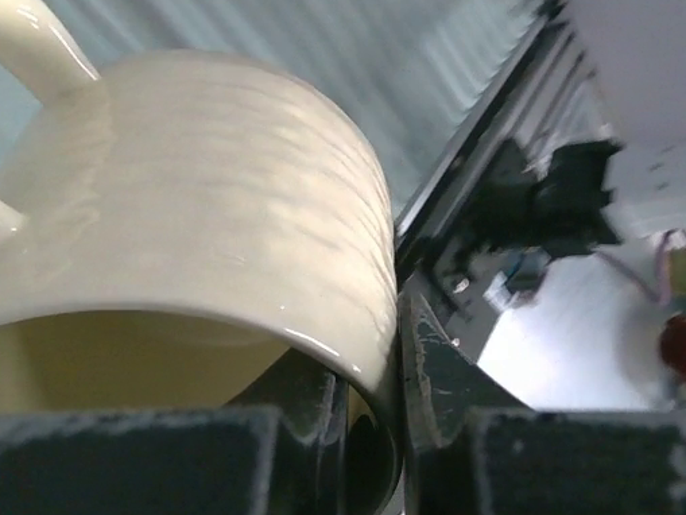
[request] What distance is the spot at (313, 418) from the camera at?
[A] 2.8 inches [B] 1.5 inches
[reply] A
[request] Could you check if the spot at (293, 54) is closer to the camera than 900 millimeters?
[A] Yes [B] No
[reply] A
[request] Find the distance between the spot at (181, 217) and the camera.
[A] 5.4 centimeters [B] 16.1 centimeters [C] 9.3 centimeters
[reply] C
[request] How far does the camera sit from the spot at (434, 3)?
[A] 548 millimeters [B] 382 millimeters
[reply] A
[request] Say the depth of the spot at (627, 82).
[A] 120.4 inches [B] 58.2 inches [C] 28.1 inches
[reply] C
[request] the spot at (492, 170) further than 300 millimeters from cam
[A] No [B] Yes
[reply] B
